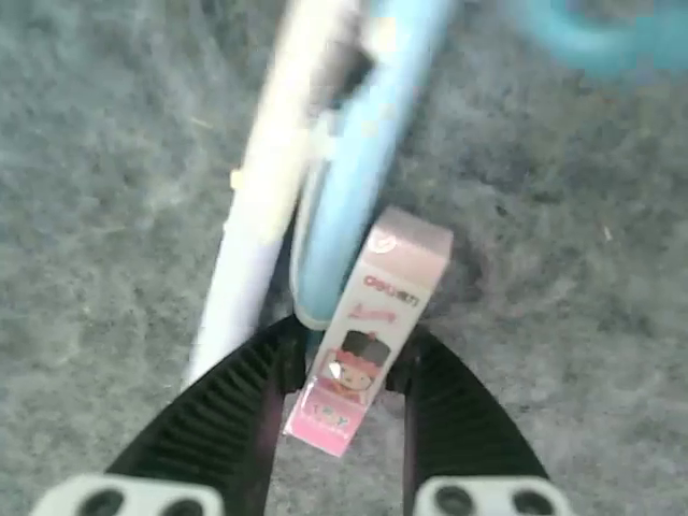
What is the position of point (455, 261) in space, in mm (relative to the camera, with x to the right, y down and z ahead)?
(27, 2, 115)

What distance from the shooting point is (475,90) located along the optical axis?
3.95 inches

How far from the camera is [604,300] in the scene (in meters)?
0.118

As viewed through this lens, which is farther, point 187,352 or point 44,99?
point 187,352

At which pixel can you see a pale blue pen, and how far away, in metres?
(360, 151), 0.094 metres

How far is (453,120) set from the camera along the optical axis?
103 mm

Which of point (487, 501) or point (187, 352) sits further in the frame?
point (187, 352)

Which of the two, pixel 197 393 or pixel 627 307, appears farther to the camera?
pixel 627 307

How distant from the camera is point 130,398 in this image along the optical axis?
13.6 centimetres

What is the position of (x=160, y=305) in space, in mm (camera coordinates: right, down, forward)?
(-45, 13, 123)

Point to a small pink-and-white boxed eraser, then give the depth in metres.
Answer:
(371, 284), 0.101 metres

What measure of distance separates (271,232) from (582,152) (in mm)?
69

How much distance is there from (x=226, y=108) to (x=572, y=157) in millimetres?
75

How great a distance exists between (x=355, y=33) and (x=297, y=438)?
10.6 cm

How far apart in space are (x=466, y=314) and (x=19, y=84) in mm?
112

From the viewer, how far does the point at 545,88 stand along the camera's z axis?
10.0 cm

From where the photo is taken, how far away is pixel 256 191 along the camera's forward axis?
0.105 metres

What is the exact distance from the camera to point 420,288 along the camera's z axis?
0.324ft

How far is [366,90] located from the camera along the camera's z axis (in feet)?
0.298
